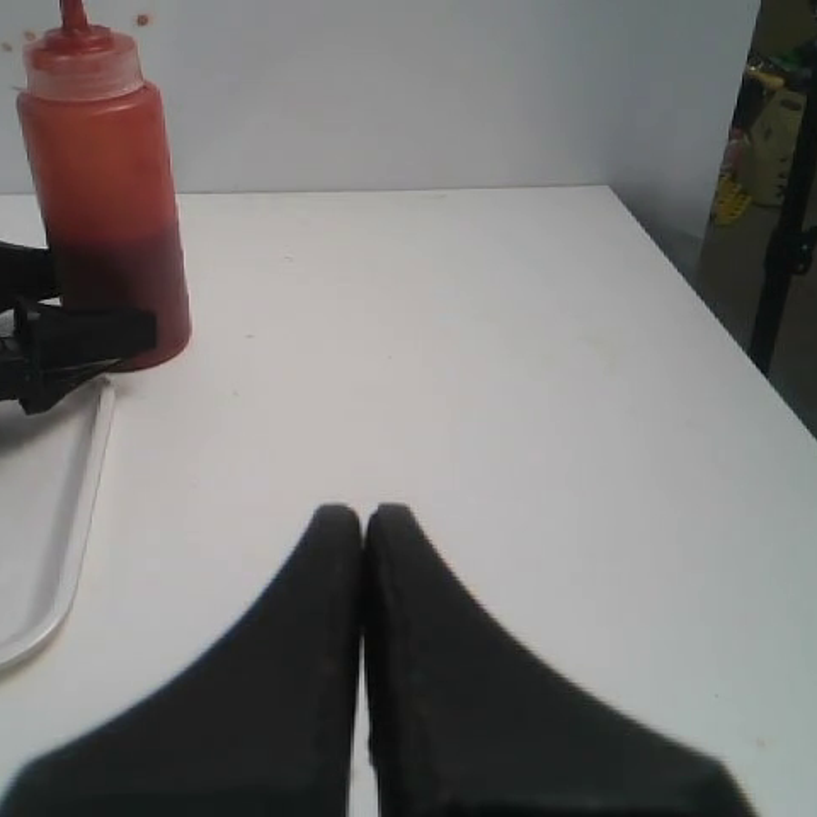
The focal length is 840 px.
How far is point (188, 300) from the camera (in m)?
0.499
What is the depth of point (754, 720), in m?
0.295
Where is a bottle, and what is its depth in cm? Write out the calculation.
Location: (91, 114)
Edges: (39, 199), (170, 169)
Apparent span = √((170 − 39)² + (199 − 169)²) = 134 px
Real span ≈ 6.9 cm
Depth = focal length × real span ÷ apparent span = 840 × 6.9 ÷ 134 = 43.3 cm
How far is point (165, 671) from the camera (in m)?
0.310
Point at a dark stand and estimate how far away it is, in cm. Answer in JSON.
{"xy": [790, 247], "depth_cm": 78.3}
